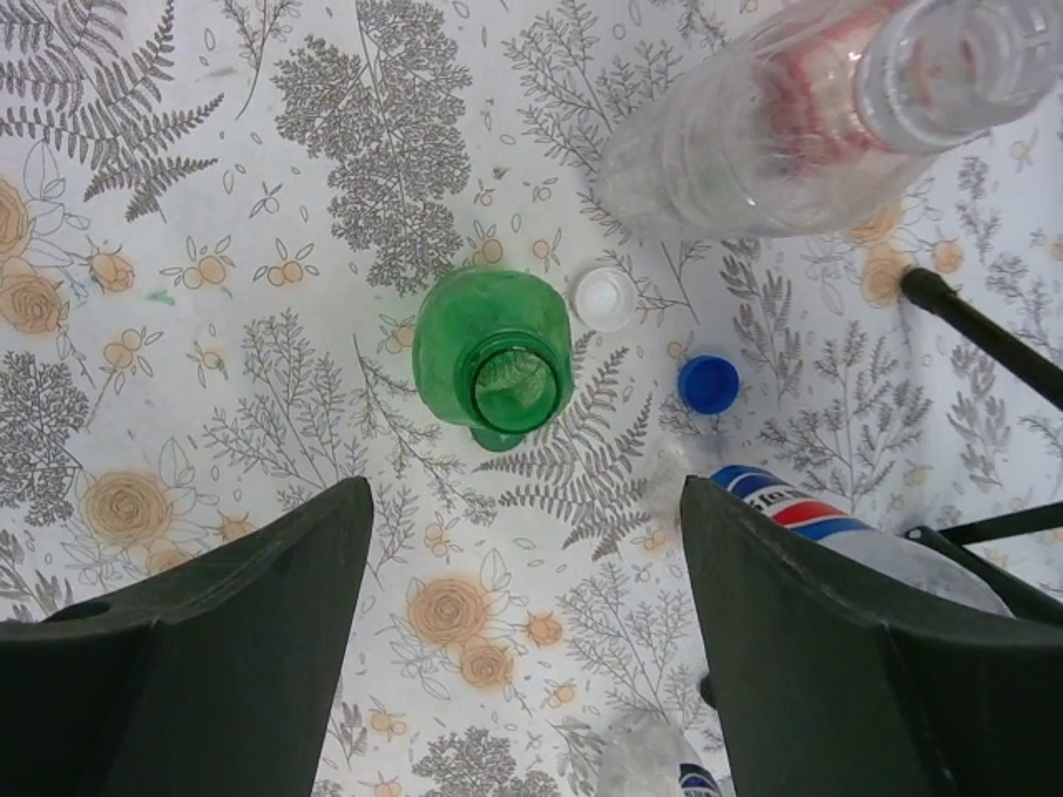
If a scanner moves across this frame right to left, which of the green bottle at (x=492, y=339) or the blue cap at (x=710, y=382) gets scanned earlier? the blue cap
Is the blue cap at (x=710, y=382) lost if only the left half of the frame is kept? yes
